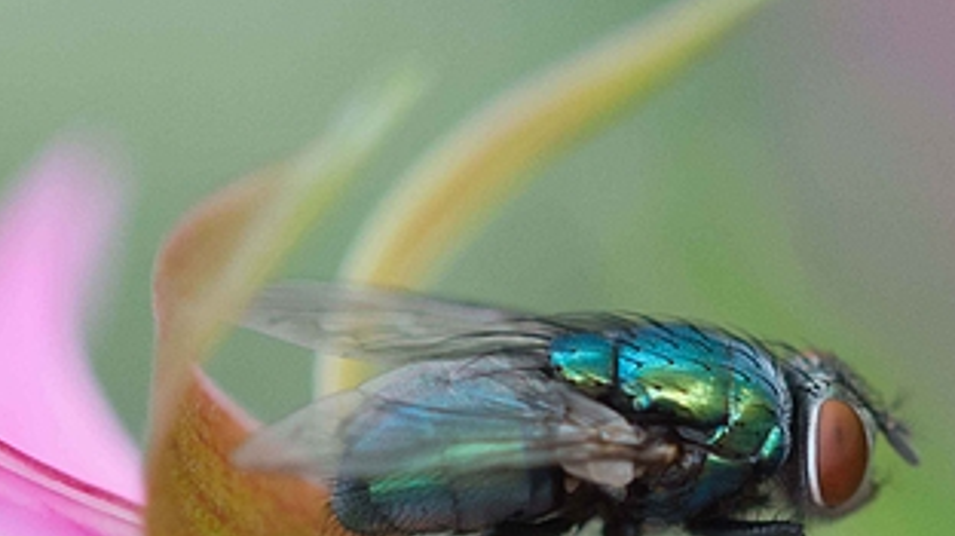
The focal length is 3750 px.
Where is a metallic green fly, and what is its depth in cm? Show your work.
Pixel: (570, 436)
Edge pixels: (246, 442), (913, 460)
Apparent span = √((913 - 246)² + (460 - 442)²) = 667 px
Real span ≈ 1.0 cm
Distance from the camera = focal length · real span / apparent span = 3750 · 1.0 / 667 = 5.6 cm
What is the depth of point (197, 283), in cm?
4.5
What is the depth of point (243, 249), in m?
0.044
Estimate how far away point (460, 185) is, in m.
0.054
